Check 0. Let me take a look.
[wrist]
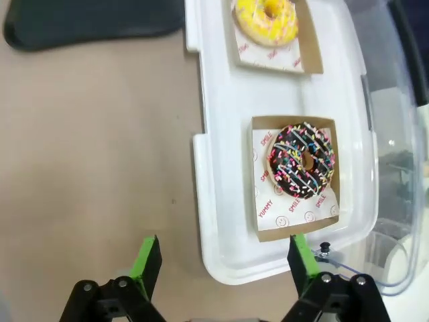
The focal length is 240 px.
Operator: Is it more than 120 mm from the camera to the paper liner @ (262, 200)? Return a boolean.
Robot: True
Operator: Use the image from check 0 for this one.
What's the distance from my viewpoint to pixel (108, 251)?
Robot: That's 235 mm.
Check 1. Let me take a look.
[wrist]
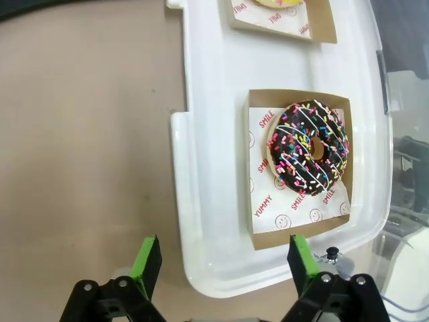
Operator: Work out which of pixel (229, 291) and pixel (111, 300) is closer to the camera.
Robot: Pixel (111, 300) is in front.
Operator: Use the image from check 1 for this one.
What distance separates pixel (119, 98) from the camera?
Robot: Pixel (119, 98) sits about 199 mm away.
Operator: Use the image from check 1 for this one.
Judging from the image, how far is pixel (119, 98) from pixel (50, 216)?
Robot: Around 131 mm.
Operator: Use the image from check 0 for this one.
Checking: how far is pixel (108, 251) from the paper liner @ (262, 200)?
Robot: 171 mm
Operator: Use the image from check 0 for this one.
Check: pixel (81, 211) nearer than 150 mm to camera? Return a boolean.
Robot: False
